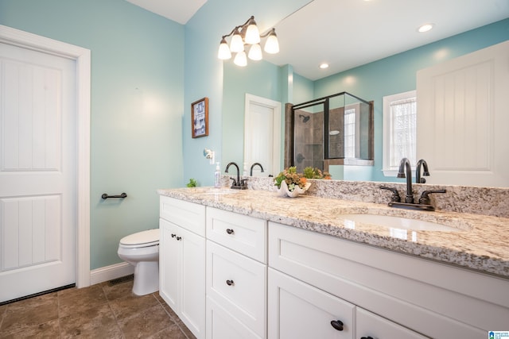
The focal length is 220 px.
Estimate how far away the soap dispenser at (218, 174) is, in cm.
190.5
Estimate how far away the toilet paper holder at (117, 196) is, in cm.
211.3
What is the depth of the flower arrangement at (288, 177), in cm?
134.4
